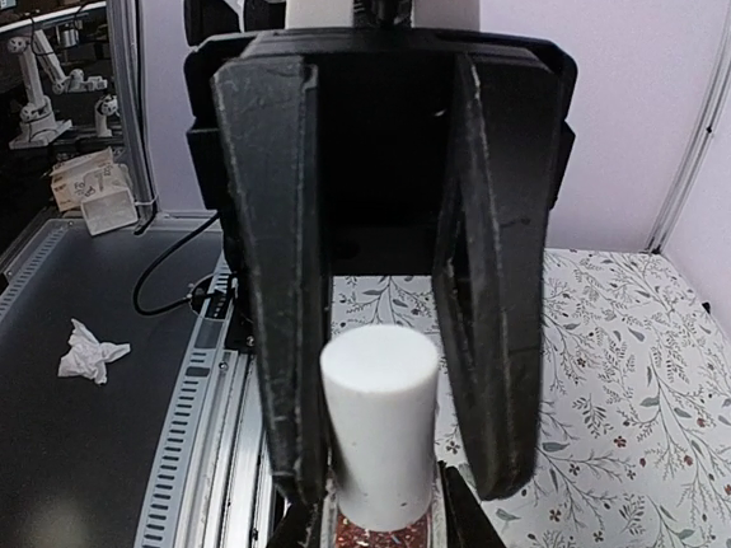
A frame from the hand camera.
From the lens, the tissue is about 43 cm away.
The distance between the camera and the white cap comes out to 5 cm.
